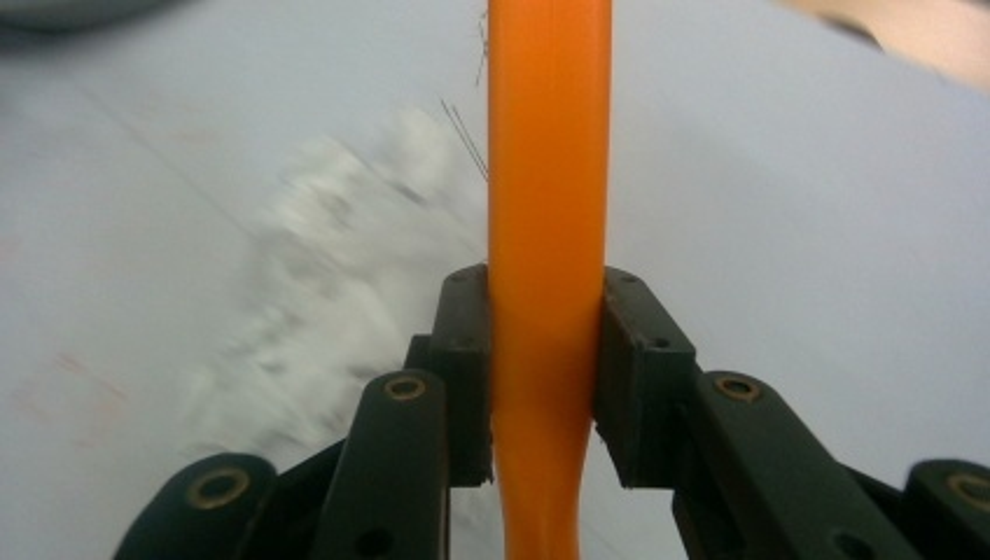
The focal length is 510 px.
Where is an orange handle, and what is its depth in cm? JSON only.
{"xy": [545, 176], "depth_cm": 8.6}
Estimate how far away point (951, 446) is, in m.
0.20
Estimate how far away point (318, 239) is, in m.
0.24
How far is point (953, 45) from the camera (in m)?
0.30
